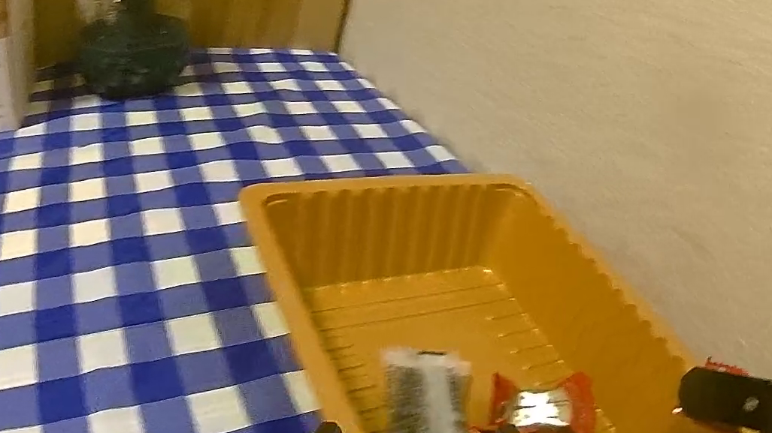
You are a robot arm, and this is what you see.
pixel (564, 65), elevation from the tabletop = 0.14 m
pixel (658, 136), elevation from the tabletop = 0.13 m
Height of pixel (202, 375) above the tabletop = 0.00 m
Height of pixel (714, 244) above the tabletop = 0.10 m
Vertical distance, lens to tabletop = 0.24 m
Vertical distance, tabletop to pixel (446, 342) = 0.00 m
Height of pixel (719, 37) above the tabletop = 0.22 m
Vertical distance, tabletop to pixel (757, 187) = 0.15 m
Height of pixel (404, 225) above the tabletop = 0.04 m
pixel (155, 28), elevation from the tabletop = 0.07 m
